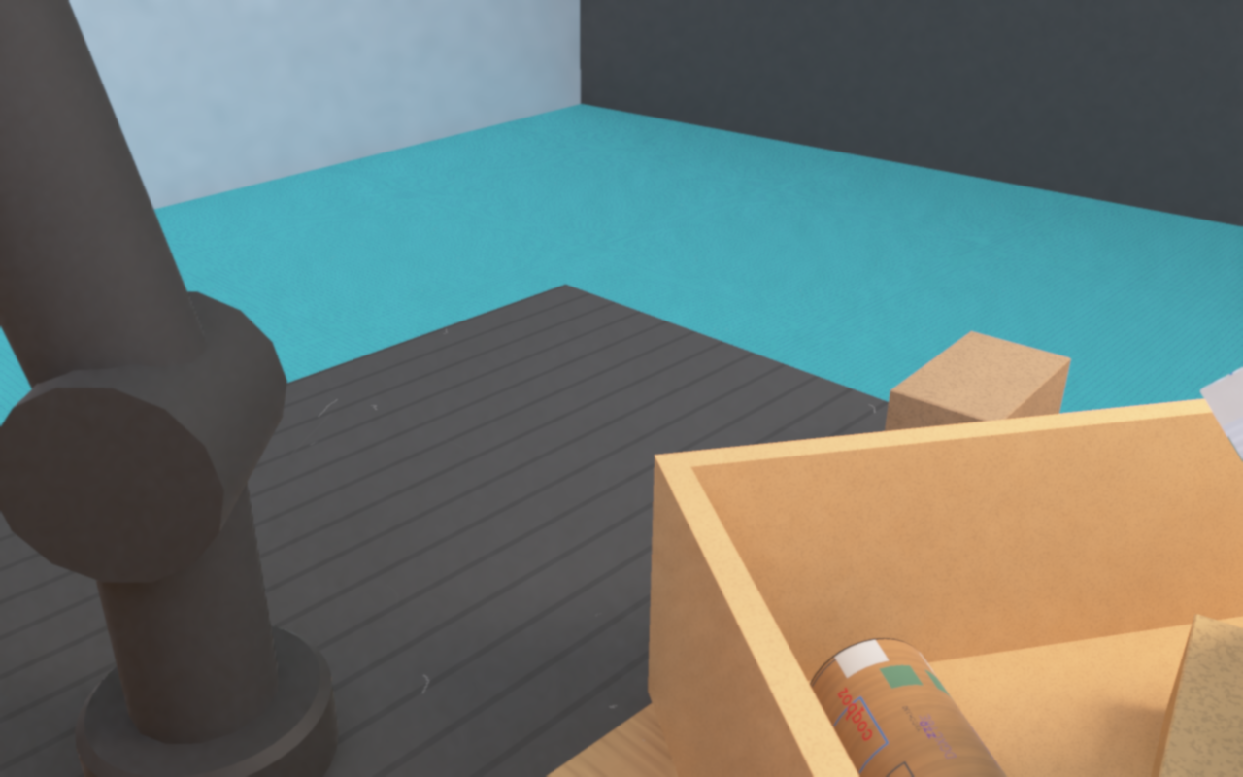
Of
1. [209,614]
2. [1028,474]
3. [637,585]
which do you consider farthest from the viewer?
[637,585]

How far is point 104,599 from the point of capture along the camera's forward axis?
1.281 ft

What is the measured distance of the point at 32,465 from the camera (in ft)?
1.119

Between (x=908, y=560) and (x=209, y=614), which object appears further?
(x=908, y=560)

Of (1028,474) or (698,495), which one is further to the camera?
(1028,474)

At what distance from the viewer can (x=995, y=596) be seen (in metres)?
0.492

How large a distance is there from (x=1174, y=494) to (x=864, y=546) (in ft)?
0.481

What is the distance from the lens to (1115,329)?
2.490 meters

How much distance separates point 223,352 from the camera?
37.8 centimetres

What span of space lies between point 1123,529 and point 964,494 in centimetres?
8.7

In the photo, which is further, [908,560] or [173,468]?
[908,560]

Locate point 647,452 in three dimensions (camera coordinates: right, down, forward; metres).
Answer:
(0.016, 0.039, 0.678)

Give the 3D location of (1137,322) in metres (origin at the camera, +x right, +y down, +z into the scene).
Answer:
(1.185, -0.150, 2.527)

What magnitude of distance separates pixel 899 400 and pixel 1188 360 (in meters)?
2.094

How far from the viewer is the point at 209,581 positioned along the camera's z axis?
1.260 ft

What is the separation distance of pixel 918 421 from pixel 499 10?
3840 millimetres

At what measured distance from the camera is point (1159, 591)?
514 millimetres

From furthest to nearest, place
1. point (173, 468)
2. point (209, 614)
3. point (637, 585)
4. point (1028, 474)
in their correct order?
1. point (637, 585)
2. point (1028, 474)
3. point (209, 614)
4. point (173, 468)

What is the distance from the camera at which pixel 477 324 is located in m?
0.853

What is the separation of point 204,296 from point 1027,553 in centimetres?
35.7

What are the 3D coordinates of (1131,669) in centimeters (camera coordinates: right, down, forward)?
(23.1, 12.7, 49.8)

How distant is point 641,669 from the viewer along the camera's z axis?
0.500m

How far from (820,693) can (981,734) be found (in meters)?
0.084
